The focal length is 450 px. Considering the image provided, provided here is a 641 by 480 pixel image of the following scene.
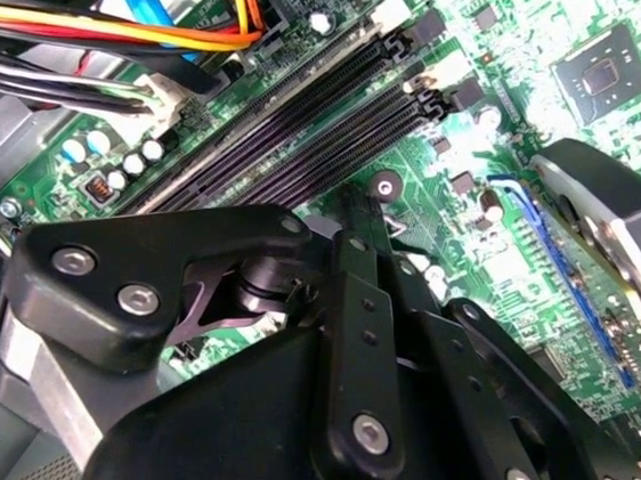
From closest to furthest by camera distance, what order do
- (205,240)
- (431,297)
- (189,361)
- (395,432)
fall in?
(395,432) → (205,240) → (431,297) → (189,361)

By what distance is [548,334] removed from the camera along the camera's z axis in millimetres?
181

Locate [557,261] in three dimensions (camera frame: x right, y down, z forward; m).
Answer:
(0.081, 0.007, 0.154)

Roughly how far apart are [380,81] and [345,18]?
21 mm

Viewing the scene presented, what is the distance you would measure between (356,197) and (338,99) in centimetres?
3.2

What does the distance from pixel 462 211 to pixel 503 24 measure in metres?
0.060

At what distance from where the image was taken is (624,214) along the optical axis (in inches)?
3.37

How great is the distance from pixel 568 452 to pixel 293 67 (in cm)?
12.2

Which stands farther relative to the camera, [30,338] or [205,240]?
[205,240]

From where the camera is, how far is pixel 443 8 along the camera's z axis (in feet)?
0.424

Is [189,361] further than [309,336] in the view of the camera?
Yes

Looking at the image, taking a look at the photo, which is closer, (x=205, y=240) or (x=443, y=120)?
(x=205, y=240)

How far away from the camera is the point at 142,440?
2.17 inches

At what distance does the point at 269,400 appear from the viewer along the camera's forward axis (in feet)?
0.227

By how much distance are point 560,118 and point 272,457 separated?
0.435 ft

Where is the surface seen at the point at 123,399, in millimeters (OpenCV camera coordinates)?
(-31, 25, 70)

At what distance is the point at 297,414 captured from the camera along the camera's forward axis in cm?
6.9

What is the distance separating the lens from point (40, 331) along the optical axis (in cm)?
7.1

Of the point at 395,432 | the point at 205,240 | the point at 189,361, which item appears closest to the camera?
the point at 395,432

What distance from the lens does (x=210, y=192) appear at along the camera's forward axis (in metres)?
0.154

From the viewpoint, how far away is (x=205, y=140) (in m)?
0.150

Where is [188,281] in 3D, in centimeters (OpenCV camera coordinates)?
(-2.7, 0.8, 9.3)

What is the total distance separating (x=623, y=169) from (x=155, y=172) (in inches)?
5.39
